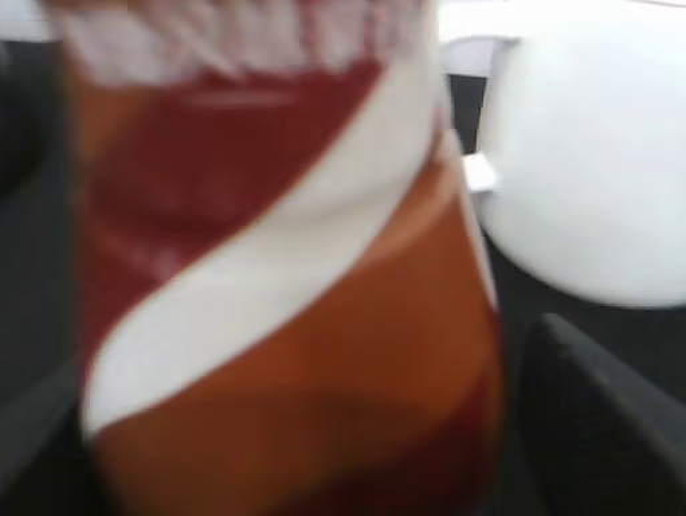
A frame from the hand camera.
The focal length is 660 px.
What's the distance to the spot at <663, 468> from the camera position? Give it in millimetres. It's about 73mm away.
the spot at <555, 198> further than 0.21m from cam no
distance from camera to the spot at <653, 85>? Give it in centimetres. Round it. Roughly 14cm.
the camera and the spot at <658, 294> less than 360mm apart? yes
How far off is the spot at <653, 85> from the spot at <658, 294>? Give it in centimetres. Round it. Roughly 5cm in a straight line.
